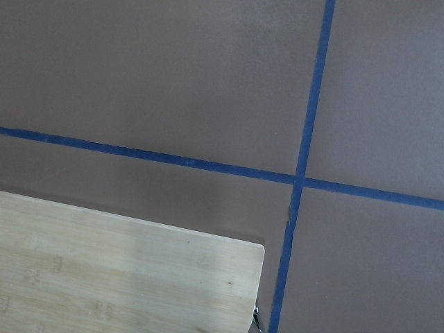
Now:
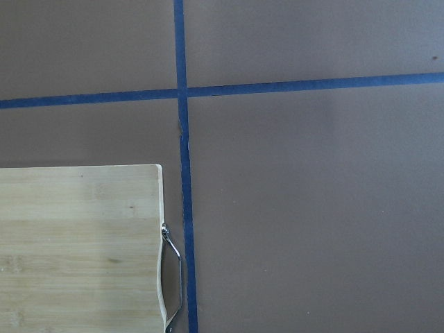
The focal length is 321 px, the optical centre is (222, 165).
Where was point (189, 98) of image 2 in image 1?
[304, 188]
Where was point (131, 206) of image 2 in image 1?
[229, 282]
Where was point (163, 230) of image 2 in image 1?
[255, 312]
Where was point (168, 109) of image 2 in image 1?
[282, 193]
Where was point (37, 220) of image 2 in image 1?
[135, 274]
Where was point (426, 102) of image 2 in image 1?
out of view
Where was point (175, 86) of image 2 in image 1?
[294, 173]
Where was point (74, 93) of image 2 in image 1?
[194, 157]
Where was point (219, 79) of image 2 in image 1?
[338, 176]
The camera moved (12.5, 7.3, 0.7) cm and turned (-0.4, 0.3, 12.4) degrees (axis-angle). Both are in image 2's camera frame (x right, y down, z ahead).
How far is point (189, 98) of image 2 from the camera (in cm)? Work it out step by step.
In image 1: (304, 188)
Lens distortion: small
Corrected for the turn = (304, 188) rotated by (0.4, -0.3, -12.4) degrees = (305, 168)
Shift in x = 305 - 189 = 116 px
Pixels from centre = 305 - 222 = 83 px
Depth = (focal length * move right - pixels from centre * move ahead) / shift = (321 * 12.5 - 83 * 0.7) / 116 = (4012.5 - 58.1) / 116 = 3954.4 / 116 = 34.1 cm
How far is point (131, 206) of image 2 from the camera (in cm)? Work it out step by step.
In image 1: (229, 282)
Lens distortion: small
Corrected for the turn = (229, 282) rotated by (0.4, -0.3, -12.4) degrees = (252, 275)
Shift in x = 252 - 131 = 121 px
Pixels from centre = 252 - 222 = 30 px
Depth = (focal length * move right - pixels from centre * move ahead) / shift = (321 * 12.5 - 30 * 0.7) / 121 = (4012.5 - 21) / 121 = 3991.5 / 121 = 33.0 cm
